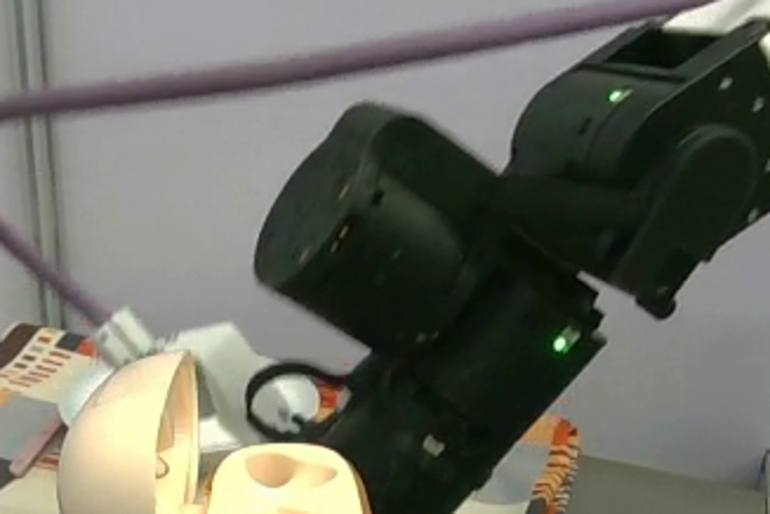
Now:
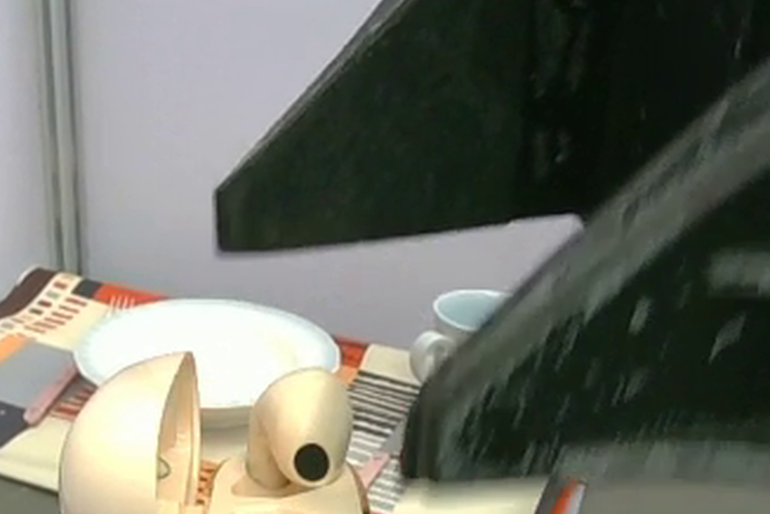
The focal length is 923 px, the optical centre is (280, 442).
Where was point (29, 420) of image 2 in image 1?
[15, 472]
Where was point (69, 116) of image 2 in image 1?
[48, 177]
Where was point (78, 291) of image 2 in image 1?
[62, 344]
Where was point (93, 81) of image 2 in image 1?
[70, 142]
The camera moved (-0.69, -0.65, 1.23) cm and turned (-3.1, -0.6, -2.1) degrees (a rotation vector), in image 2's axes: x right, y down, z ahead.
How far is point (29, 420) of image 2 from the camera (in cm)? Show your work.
Same point in image 1: (15, 472)
Lens distortion: small
With the camera's turn undone = (15, 472) rotated by (3.1, 0.6, 2.1) degrees = (25, 413)
Disparity in y = 413 - 420 = -7 px, too small to triangulate
Depth by eye ≈ 69.4 cm
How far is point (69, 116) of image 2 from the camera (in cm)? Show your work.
Same point in image 1: (48, 177)
Lens distortion: small
With the camera's turn undone = (48, 177) rotated by (3.1, 0.6, 2.1) degrees = (65, 114)
Disparity in x = 65 - 69 = -4 px, too small to triangulate
Depth by eye ≈ 92.1 cm
